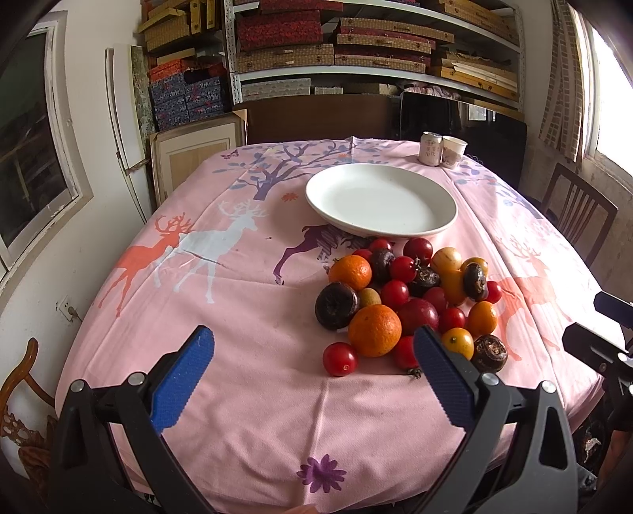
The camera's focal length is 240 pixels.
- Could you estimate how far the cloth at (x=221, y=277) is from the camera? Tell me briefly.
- Roughly 29.0 cm from the viewpoint.
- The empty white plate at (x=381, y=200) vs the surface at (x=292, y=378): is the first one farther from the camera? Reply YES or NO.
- YES
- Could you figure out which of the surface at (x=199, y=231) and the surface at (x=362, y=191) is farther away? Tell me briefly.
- The surface at (x=362, y=191) is further.
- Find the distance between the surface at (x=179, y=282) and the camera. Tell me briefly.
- 28.0 cm or so.
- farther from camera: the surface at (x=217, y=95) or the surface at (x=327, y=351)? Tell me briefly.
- Probably the surface at (x=217, y=95).
